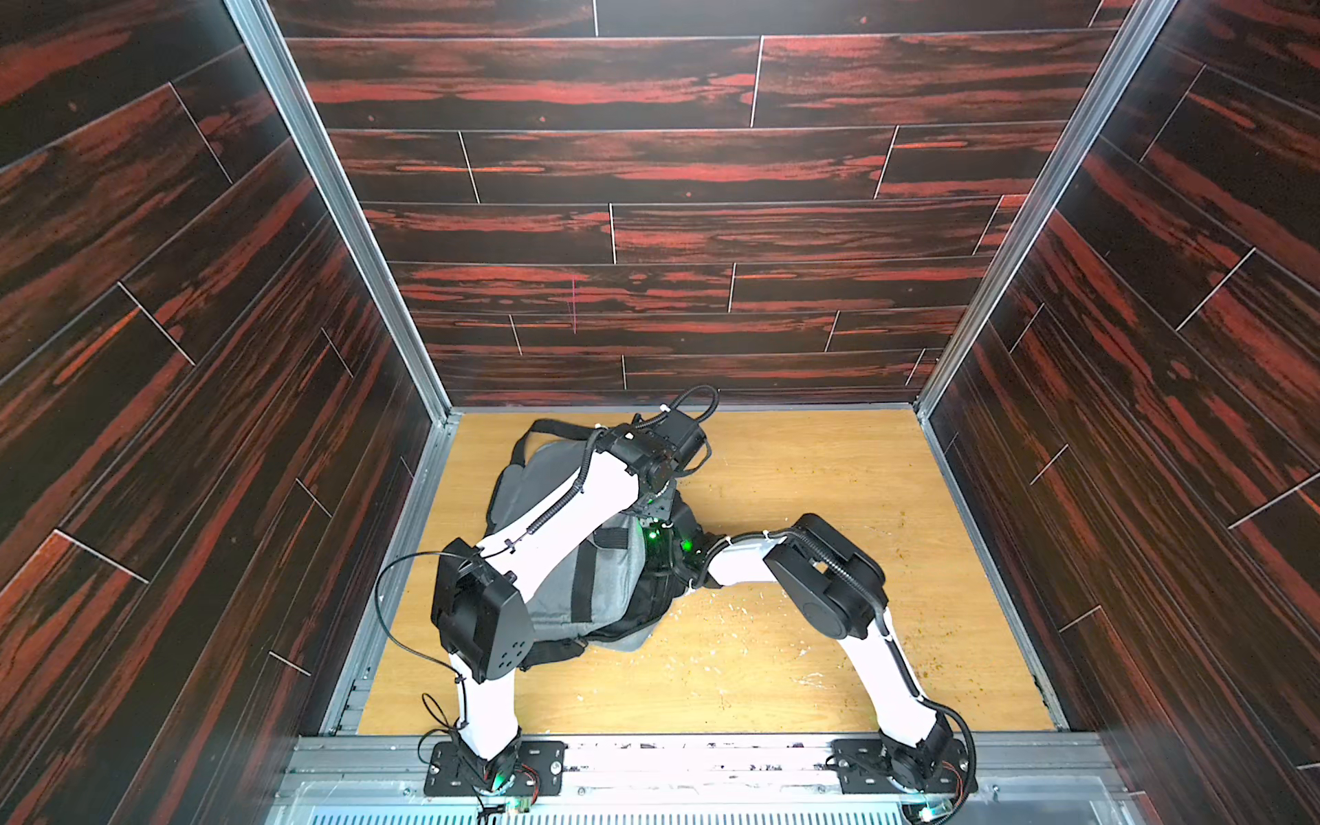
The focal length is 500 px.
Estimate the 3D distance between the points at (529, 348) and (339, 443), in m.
0.417
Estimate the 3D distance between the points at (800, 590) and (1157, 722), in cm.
56.5
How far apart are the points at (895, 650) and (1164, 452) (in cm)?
45.3
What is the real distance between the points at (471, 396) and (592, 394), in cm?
29.7
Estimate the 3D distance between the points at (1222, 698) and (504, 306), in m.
1.220
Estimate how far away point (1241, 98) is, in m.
0.578
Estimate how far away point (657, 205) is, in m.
0.860
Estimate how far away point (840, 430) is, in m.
1.192
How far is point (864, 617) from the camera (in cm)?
58.5
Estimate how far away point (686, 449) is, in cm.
66.9
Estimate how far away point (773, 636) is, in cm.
88.2
